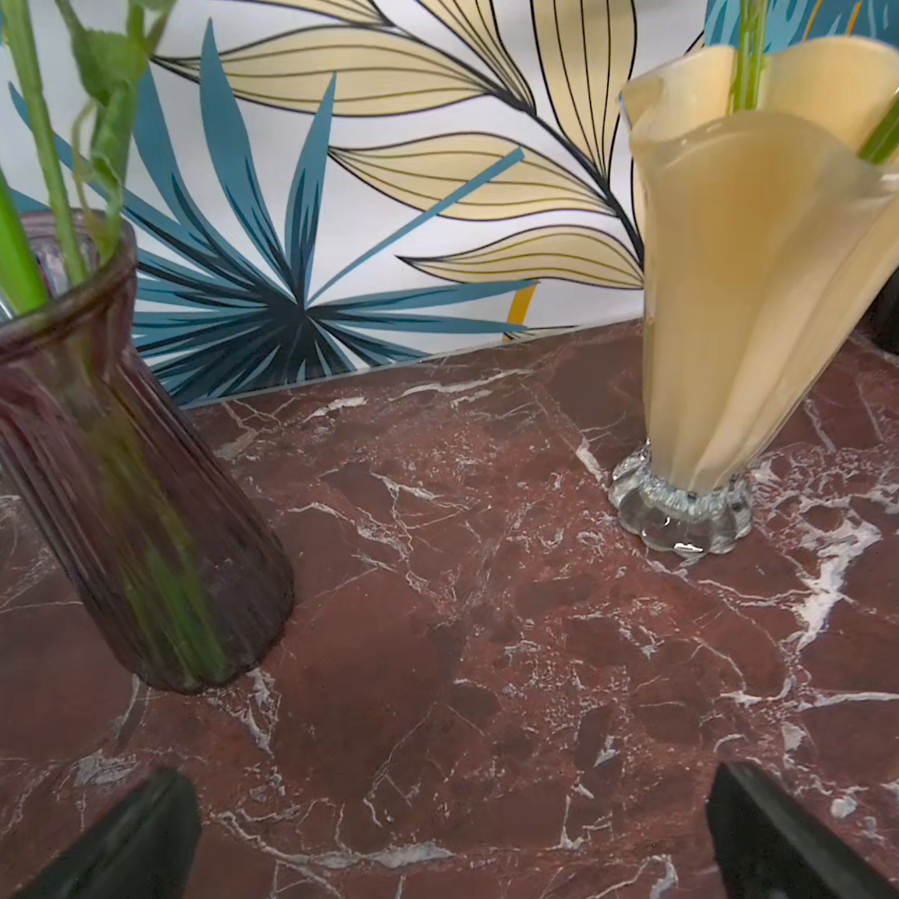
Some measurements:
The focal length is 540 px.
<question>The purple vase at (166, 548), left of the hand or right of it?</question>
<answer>left</answer>
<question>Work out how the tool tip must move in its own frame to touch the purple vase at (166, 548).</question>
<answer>Left 5.1 in; down 1.9 in; forward 5.7 in</answer>
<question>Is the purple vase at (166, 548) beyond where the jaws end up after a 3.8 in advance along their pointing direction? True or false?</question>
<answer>True</answer>
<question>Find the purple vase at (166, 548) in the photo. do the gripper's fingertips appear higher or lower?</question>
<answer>Lower</answer>
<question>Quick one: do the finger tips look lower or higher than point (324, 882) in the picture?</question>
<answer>Higher</answer>
